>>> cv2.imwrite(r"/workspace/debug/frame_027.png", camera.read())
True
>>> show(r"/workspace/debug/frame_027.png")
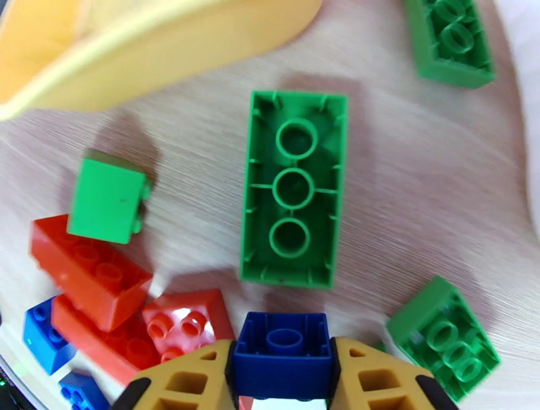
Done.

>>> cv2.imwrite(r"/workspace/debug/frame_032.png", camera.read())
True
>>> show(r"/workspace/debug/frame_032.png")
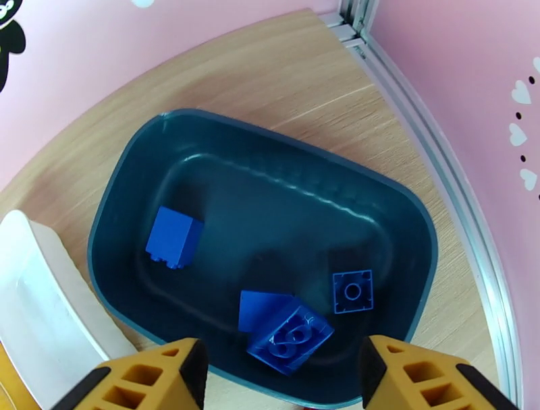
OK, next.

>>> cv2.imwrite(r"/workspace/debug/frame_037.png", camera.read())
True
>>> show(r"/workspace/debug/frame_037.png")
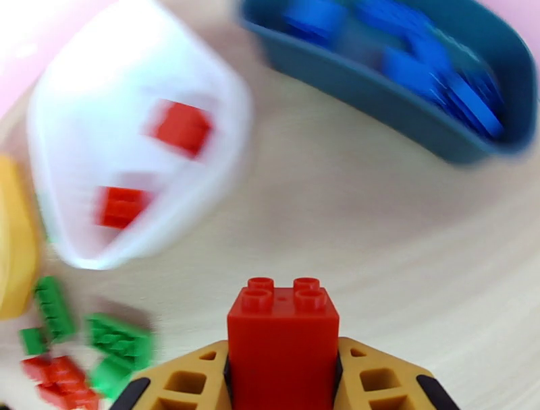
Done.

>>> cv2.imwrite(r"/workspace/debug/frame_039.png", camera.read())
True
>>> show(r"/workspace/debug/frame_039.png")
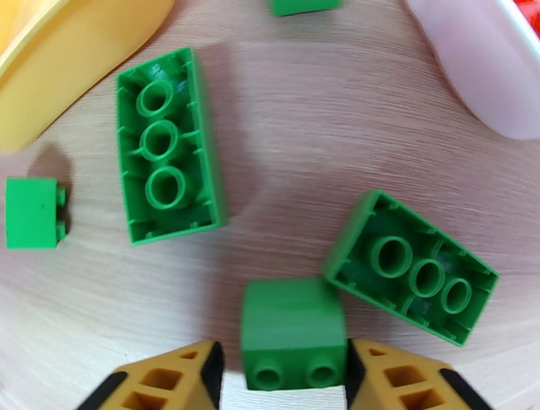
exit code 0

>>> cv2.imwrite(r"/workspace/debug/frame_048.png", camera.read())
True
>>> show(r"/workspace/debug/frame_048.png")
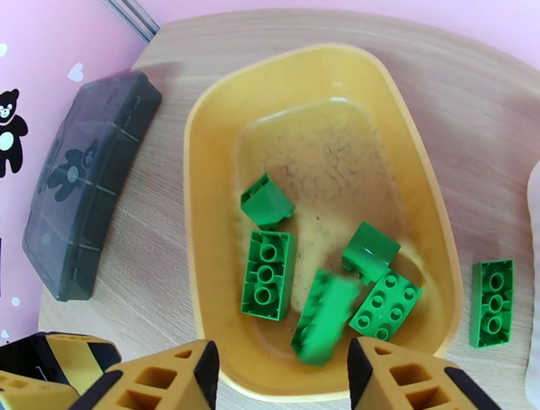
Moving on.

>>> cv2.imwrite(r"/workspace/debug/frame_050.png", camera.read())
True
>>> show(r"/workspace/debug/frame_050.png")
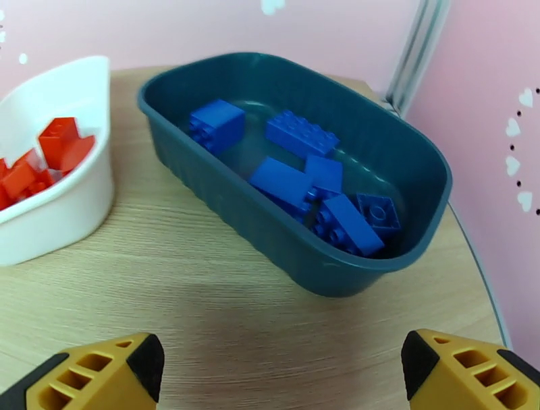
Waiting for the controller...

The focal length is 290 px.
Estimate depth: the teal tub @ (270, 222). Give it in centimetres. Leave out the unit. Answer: 14.4
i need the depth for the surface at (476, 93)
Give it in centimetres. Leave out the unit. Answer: 28.3
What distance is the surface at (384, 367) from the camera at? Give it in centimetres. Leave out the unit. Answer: 15.2
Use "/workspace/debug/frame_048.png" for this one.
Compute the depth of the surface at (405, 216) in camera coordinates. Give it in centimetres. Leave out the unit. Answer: 20.1
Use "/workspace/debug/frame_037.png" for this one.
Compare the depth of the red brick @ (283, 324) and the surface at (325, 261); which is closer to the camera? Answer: red brick @ (283, 324)
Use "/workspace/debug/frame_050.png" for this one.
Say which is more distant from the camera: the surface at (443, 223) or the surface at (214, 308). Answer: surface at (443, 223)
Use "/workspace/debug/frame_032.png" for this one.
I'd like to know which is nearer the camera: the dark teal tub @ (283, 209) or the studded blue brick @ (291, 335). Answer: studded blue brick
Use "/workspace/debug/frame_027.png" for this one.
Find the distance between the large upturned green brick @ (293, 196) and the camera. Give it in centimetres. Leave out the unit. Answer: 9.4
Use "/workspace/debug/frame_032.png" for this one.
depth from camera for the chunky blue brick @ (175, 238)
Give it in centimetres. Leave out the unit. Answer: 20.9
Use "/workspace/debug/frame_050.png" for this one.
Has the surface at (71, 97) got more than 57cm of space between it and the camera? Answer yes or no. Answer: no
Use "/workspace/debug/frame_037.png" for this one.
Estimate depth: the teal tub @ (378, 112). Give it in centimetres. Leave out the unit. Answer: 18.3
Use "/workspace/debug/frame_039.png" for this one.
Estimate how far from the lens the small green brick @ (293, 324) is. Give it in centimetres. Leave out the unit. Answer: 8.0
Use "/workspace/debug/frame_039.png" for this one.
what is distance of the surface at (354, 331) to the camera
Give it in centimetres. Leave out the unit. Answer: 10.3
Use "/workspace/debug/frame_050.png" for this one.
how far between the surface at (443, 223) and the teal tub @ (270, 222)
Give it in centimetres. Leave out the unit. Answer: 19.5
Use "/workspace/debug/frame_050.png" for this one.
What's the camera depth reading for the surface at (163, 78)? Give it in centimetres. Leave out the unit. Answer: 20.9
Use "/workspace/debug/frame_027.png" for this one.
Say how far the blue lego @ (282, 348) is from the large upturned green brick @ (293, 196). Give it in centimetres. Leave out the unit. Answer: 5.0
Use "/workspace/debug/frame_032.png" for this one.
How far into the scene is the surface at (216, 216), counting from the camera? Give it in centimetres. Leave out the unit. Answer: 24.2
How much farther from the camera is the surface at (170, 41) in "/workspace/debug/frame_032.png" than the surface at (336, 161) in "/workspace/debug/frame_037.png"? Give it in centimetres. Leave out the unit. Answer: 5.6
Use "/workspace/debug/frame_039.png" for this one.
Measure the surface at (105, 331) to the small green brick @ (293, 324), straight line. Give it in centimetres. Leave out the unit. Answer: 9.3
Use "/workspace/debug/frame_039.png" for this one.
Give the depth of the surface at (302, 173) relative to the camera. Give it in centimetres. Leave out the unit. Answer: 10.4
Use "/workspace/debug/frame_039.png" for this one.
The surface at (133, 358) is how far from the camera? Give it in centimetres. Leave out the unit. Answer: 10.6
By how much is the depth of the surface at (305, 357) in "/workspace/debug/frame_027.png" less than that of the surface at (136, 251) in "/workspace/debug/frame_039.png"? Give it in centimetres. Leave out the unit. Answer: 2.9
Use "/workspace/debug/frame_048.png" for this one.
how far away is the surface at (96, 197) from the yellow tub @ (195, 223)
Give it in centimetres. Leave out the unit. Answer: 17.9
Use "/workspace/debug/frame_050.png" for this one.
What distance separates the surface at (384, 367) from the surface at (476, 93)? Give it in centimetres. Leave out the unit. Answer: 35.6
